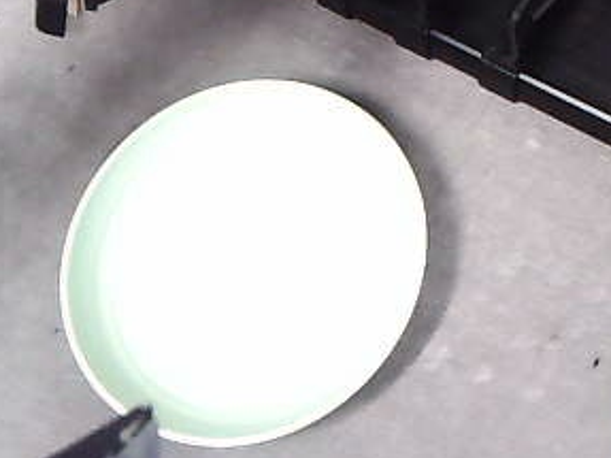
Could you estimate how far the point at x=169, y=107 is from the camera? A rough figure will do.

55 cm

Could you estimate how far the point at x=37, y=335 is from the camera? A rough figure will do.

55 cm

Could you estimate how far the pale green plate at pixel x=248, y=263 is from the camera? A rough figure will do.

53 cm

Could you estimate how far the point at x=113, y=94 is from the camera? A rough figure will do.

59 cm

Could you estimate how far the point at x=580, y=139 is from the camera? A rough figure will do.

49 cm

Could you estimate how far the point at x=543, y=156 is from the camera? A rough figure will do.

50 cm

